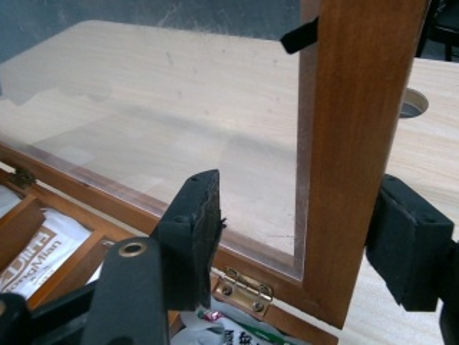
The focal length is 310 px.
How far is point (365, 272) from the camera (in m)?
0.189
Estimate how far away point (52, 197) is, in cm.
19.0
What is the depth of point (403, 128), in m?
0.268
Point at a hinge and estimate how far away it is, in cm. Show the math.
Pixel: (240, 289)
Edge pixels: (219, 279), (269, 304)
Size in pixels = sqrt((269 - 219)^2 + (304 - 279)^2) = 56 px
Physical size: about 2.3 cm
Distance from the camera = focal length * physical size / size in pixels = 310 * 2.3 / 56 = 12.7 cm
